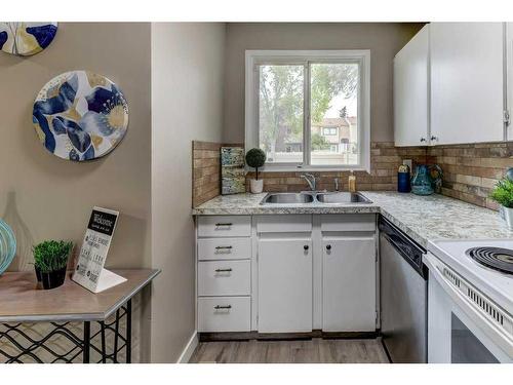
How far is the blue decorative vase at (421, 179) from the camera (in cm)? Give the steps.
Endpoints: (422, 164), (422, 195)
Physical size ≈ 25.9 cm
Size in the image = 195 - 164 = 31 px
Focal length ≈ 310 px
Distance = focal length × physical size / size in the image = 310 × 25.9 / 31 = 259.0 cm
